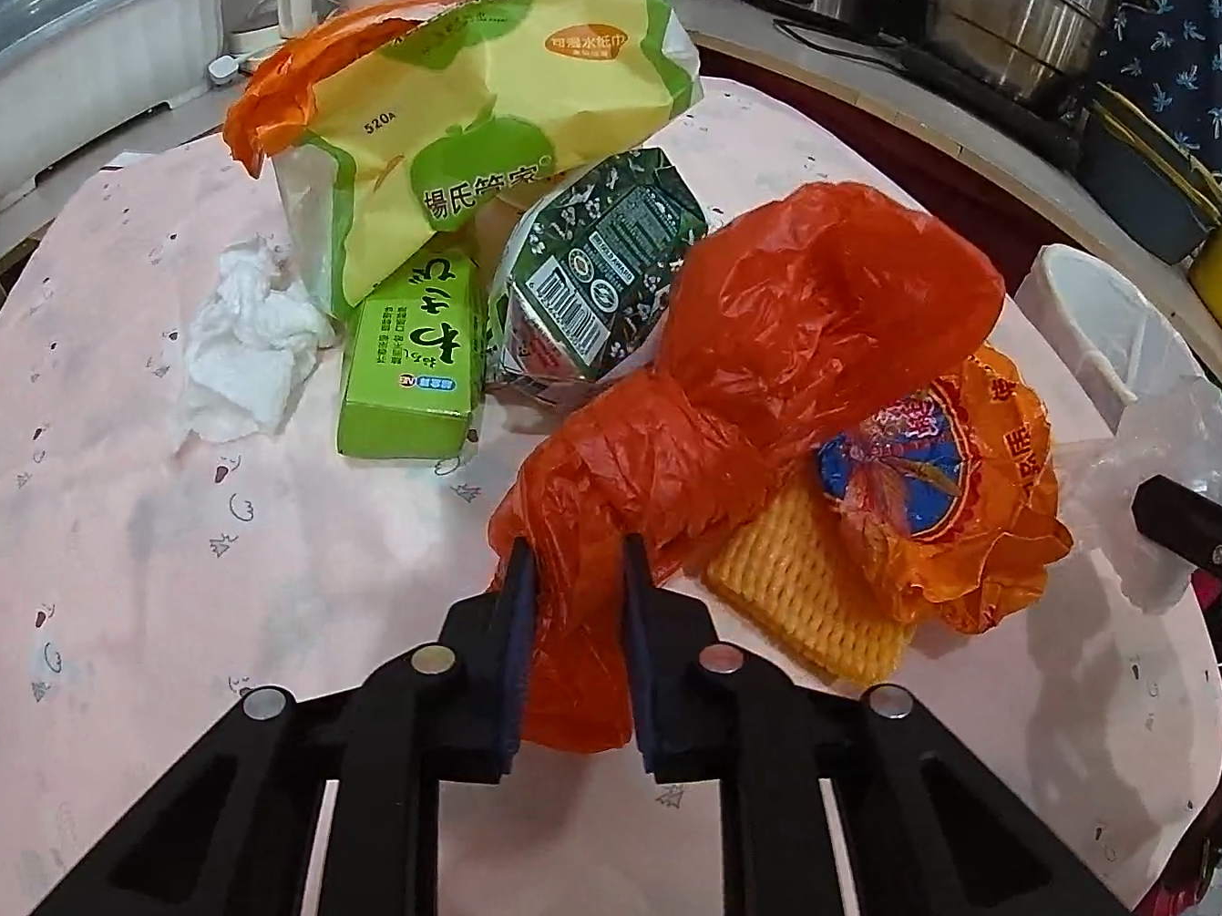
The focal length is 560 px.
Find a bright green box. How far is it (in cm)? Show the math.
Position in the image: (415, 363)
Edge pixels: (351, 351), (479, 356)
Size in the image = √((479 − 351)² + (356 − 351)²) = 128 px
Actual size ≈ 4.3 cm
Distance from the camera = focal length × actual size ÷ size in the image = 560 × 4.3 ÷ 128 = 18.8 cm
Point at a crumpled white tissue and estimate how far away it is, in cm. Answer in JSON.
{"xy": [247, 354], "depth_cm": 18.6}
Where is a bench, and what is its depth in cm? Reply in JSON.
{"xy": [119, 545], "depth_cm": 15.1}
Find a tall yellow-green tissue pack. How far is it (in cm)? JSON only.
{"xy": [484, 117], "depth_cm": 15.4}
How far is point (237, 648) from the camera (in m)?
0.14
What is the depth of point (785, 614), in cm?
14.6
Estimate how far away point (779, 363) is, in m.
0.12
